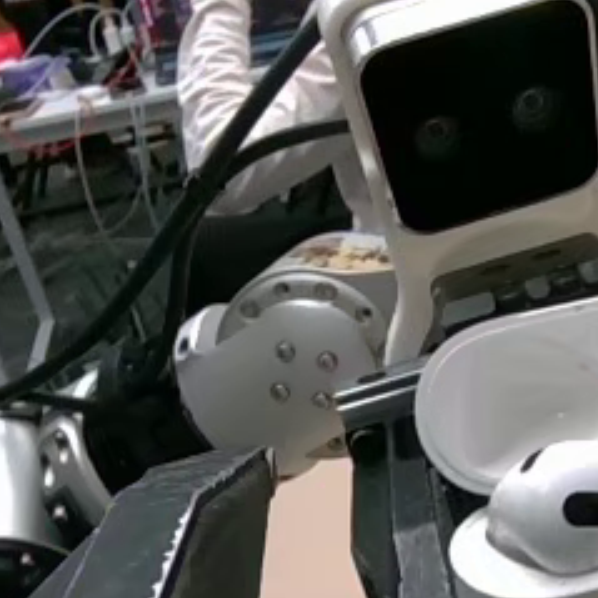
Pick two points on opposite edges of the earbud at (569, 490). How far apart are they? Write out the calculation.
Actual size ≈ 1.5 cm
Endpoints: (569, 444), (569, 574)
Size in the image = 574 − 444 = 130 px
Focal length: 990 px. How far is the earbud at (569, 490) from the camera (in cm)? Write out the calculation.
Depth = focal length × actual size / size in the image = 990 × 1.5 / 130 = 11.4 cm
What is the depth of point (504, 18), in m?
0.153
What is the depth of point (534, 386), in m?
0.144
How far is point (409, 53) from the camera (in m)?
0.155
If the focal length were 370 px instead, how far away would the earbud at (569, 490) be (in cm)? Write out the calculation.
Depth = focal length × actual size / size in the image = 370 × 1.5 / 130 = 4.3 cm
